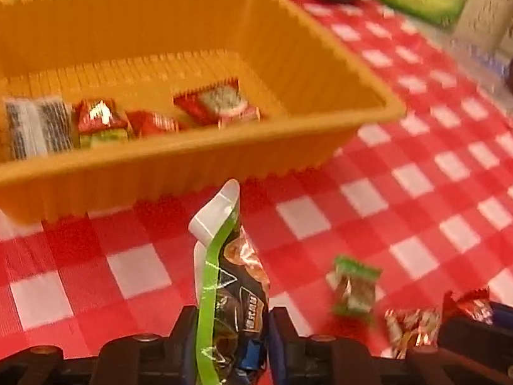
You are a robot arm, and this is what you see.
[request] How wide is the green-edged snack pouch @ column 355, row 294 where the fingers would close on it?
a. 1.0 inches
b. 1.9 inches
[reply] a
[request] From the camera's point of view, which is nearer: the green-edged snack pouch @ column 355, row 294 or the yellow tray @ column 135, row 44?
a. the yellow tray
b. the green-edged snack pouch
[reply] b
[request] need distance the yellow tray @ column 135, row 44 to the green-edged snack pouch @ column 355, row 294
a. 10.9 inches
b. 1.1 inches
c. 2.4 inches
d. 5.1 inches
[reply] a
